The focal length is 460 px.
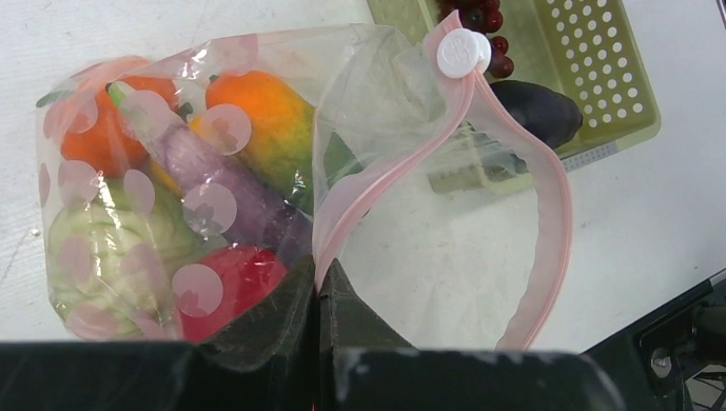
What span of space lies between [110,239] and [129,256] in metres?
0.014

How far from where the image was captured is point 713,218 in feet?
1.860

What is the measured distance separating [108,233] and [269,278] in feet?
0.302

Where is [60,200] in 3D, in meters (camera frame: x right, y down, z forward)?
(-0.168, -0.003, 0.242)

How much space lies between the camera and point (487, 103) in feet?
0.521

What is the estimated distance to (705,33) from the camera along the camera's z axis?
1.975 feet

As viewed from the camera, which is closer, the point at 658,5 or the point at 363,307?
the point at 363,307

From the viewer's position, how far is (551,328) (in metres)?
0.456

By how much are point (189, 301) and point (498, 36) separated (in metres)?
0.381

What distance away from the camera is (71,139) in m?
0.237

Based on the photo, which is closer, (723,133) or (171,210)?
(171,210)

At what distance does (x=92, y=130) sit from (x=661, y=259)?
1.865 feet

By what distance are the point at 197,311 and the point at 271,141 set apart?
93mm

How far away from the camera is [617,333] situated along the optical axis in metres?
0.487

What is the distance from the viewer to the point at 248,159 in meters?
0.233

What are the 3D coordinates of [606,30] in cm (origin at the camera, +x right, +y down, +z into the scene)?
(22.8, -16.4, 44.1)

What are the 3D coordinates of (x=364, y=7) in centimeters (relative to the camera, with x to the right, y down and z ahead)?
(0.0, -18.0, 42.0)

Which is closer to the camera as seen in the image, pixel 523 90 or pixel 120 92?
pixel 120 92

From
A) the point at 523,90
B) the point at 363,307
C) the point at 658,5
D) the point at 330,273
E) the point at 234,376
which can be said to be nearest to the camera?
the point at 234,376

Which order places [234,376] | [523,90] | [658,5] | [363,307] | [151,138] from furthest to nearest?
1. [658,5]
2. [523,90]
3. [151,138]
4. [363,307]
5. [234,376]

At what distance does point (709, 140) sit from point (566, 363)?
69.0 cm

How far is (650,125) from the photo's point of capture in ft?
1.377

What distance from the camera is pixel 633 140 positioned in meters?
0.426
